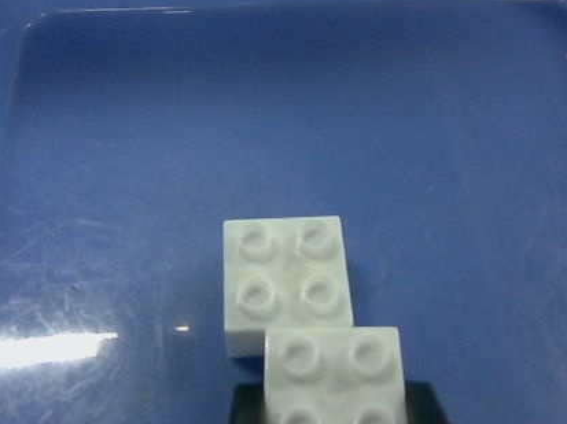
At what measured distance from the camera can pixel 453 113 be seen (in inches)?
8.70

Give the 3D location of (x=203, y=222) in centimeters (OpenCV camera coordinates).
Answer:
(-2.4, 0.3, 19.4)

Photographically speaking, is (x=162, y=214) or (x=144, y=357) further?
(x=162, y=214)

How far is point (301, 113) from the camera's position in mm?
219

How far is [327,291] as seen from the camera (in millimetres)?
161

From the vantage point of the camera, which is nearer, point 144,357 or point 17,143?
point 144,357

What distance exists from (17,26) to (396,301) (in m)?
0.17

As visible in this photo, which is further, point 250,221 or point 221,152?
point 221,152

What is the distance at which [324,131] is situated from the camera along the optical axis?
21.5cm

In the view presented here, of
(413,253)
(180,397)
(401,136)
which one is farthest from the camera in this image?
(401,136)

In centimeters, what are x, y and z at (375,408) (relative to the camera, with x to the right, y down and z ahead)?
(2.0, 4.3, 14.0)

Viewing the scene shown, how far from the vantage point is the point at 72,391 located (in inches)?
6.54

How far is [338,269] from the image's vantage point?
6.49 inches

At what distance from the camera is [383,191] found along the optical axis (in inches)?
7.97

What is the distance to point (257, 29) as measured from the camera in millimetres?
240

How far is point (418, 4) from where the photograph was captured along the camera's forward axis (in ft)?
0.82

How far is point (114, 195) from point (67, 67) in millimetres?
60

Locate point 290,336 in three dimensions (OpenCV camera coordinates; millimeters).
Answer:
(2, 29, 149)

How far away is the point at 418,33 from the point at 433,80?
0.080 ft

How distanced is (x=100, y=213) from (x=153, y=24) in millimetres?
85

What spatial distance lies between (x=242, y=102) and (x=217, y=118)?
0.45 inches

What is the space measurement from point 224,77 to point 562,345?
0.458 ft

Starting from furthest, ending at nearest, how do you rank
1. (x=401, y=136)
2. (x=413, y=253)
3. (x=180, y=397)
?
(x=401, y=136) > (x=413, y=253) > (x=180, y=397)
